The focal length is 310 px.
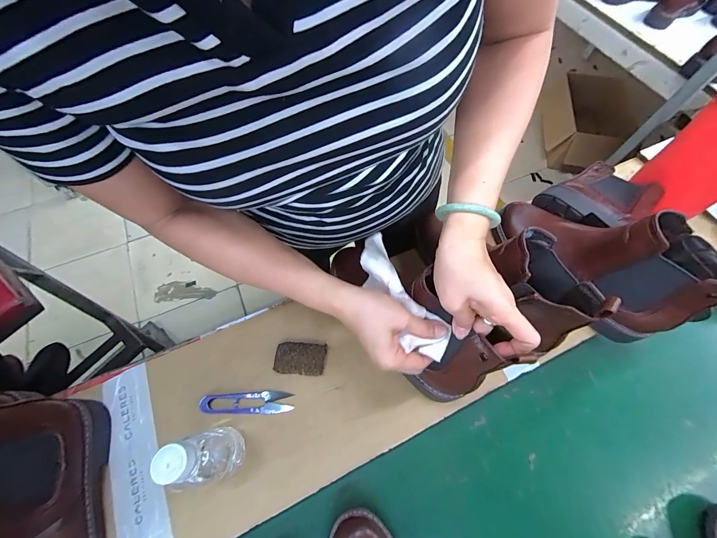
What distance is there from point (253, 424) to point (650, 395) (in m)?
0.589

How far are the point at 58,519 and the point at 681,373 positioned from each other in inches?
33.20

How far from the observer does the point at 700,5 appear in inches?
36.00

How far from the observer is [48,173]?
225mm

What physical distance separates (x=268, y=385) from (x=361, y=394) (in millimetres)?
132

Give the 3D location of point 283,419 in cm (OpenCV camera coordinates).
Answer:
(-10.1, 20.3, 41.3)

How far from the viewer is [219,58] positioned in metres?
0.165

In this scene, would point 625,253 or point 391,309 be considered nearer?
point 391,309

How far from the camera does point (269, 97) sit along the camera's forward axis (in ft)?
0.631

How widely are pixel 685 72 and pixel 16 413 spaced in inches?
56.88

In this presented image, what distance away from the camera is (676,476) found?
1.373ft

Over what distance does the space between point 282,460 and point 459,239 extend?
1.148ft

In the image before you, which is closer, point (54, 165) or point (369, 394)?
point (54, 165)

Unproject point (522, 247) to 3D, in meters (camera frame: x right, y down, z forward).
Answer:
(0.183, -0.024, 0.342)

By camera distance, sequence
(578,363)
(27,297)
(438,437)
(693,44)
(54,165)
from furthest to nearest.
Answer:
(693,44) → (27,297) → (578,363) → (438,437) → (54,165)

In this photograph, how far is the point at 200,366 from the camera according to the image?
1.456 ft

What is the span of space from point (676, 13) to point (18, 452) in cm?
160.3

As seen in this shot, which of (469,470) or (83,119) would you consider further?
(469,470)

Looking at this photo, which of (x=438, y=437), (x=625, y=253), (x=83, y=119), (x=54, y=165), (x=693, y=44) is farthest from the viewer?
(x=693, y=44)

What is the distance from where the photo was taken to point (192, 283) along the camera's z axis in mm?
1266

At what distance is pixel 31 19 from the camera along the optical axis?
13.8cm

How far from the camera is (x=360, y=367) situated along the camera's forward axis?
0.443 m

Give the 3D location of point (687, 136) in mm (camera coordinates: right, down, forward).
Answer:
(491, -199, 459)
